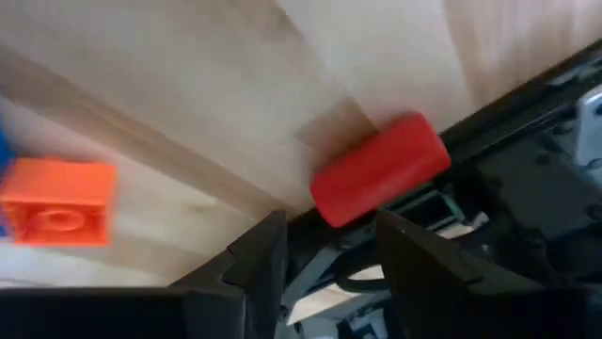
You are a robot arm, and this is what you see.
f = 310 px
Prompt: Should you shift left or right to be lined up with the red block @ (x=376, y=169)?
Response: right

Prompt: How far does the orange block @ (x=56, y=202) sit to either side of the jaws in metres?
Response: left: 0.099 m

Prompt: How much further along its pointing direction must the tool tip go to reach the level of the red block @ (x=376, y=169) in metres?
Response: about 0.034 m

